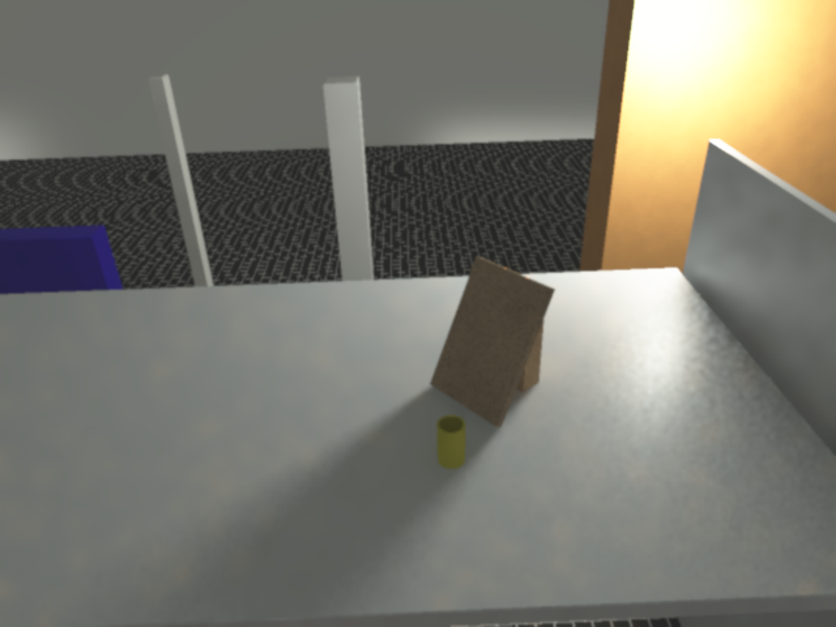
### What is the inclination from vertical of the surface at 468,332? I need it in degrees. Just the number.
28

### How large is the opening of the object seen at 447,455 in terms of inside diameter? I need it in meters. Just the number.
0.036

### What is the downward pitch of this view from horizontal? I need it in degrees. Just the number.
30

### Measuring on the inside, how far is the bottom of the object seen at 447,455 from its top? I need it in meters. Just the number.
0.066

